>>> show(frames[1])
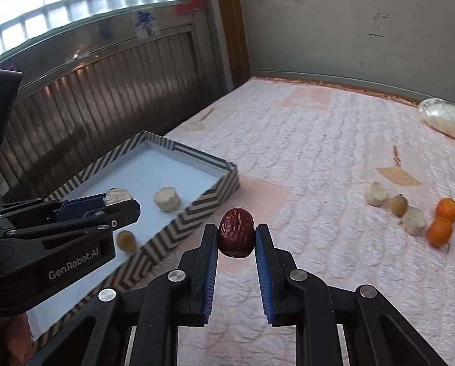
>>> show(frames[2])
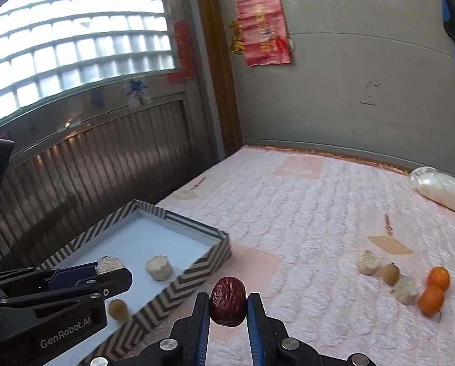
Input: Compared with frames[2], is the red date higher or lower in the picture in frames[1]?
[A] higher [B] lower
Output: [A]
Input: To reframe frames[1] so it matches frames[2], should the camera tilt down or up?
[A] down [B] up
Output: [B]
